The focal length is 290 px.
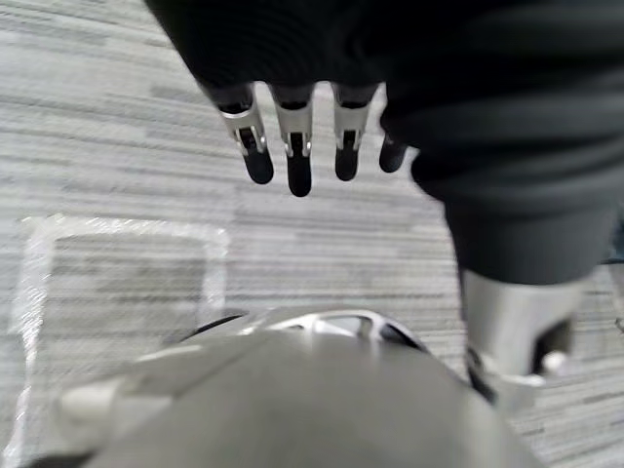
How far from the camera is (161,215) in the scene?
0.56 m

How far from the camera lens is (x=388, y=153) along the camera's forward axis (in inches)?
5.92

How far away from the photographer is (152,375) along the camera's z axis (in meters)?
0.14

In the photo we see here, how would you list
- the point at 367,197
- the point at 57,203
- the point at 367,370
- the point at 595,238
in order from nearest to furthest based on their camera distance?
the point at 595,238 < the point at 367,370 < the point at 57,203 < the point at 367,197

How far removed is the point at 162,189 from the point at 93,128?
16.6cm

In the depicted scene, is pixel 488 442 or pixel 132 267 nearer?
pixel 488 442

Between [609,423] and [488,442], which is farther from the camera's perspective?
[609,423]

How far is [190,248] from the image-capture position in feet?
1.83

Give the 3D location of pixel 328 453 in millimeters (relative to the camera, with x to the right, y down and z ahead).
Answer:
(2, 62, 86)

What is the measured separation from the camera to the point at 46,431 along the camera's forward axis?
436 mm

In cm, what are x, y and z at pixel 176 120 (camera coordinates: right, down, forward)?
(-29.7, -25.0, 60.4)

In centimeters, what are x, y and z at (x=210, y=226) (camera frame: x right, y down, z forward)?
(-22.0, -3.1, 57.8)

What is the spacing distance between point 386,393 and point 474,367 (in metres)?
0.04

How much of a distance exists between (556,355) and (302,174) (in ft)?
0.46

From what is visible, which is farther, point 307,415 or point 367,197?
point 367,197

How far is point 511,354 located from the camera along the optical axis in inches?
2.91

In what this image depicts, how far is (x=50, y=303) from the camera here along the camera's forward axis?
474mm

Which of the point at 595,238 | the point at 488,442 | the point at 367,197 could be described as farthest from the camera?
the point at 367,197

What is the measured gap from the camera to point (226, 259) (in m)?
0.57

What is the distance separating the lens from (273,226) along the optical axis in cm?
61.8

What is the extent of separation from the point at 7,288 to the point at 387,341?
610 mm

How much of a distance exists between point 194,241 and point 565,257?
0.59m

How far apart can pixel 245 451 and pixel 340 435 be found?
2.9 cm
